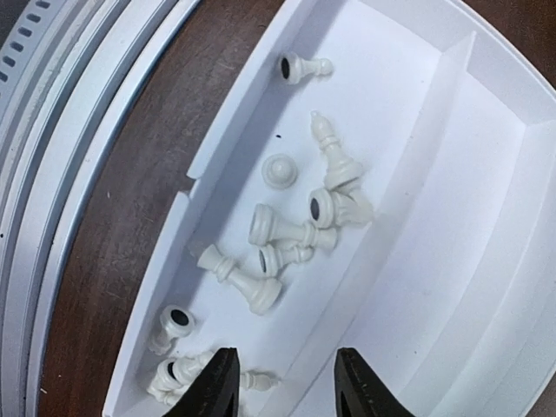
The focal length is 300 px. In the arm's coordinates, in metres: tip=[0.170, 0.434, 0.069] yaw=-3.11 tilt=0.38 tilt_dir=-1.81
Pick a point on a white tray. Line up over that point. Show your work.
White tray: pixel (439, 291)
Going straight down, the gripper lands at: (276, 310)
Gap right in the image ~ 0.094 m
Gap up in the image ~ 0.001 m
Image right, in the arm's axes = (cos(yaw), sin(yaw)) = (cos(-3.11), sin(-3.11)) = (-1.000, -0.032)
Image up, in the arm's axes = (-sin(yaw), cos(yaw)) = (0.032, -1.000)
Move = gap right * image right + gap up * image up = 0.094 * (-1.000, -0.032) + 0.001 * (0.032, -1.000) = (-0.094, -0.004) m
New position = tip + move = (0.170, 0.434) + (-0.094, -0.004) = (0.076, 0.430) m
Distance to move = sqrt((-0.094)**2 + (-0.004)**2) = 0.094 m
Lined up before moving (within 0.02 m)? 0.094 >= 0.02, so no
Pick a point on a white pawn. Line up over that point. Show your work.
White pawn: pixel (261, 293)
Going straight down, the gripper lands at: (276, 310)
Gap right in the image ~ -0.007 m
Gap up in the image ~ 0.014 m
Image right, in the arm's axes = (cos(yaw), sin(yaw)) = (cos(-3.11), sin(-3.11)) = (-1.000, -0.032)
Image up, in the arm's axes = (-sin(yaw), cos(yaw)) = (0.032, -1.000)
Move = gap right * image right + gap up * image up = -0.007 * (-1.000, -0.032) + 0.014 * (0.032, -1.000) = (0.007, -0.014) m
New position = tip + move = (0.170, 0.434) + (0.007, -0.014) = (0.177, 0.420) m
Distance to move = sqrt(0.007**2 + (-0.014)**2) = 0.016 m
Lined up before moving (within 0.02 m)? 0.016 < 0.02, so yes
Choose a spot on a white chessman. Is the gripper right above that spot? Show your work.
White chessman: pixel (296, 69)
Going straight down, the gripper lands at: (276, 310)
Gap right in the image ~ 0.011 m
Gap up in the image ~ 0.114 m
Image right, in the arm's axes = (cos(yaw), sin(yaw)) = (cos(-3.11), sin(-3.11)) = (-1.000, -0.032)
Image up, in the arm's axes = (-sin(yaw), cos(yaw)) = (0.032, -1.000)
Move = gap right * image right + gap up * image up = 0.011 * (-1.000, -0.032) + 0.114 * (0.032, -1.000) = (-0.007, -0.114) m
New position = tip + move = (0.170, 0.434) + (-0.007, -0.114) = (0.163, 0.320) m
Distance to move = sqrt((-0.007)**2 + (-0.114)**2) = 0.114 m
Lined up (within 0.02 m)? 0.114 >= 0.02, so no
